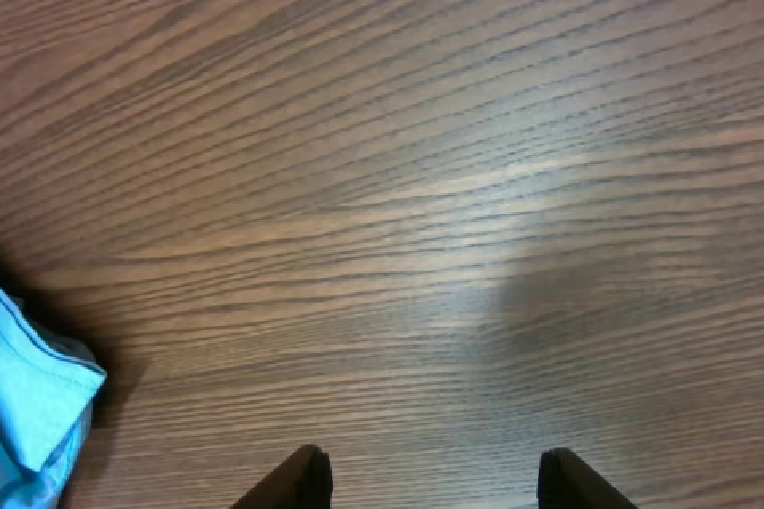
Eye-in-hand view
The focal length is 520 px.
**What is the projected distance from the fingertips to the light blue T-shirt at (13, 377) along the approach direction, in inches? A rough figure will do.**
6

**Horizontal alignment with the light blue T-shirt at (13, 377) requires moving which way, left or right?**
left

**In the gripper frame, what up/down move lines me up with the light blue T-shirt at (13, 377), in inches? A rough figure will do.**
down 4

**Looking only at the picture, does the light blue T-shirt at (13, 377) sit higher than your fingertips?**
yes

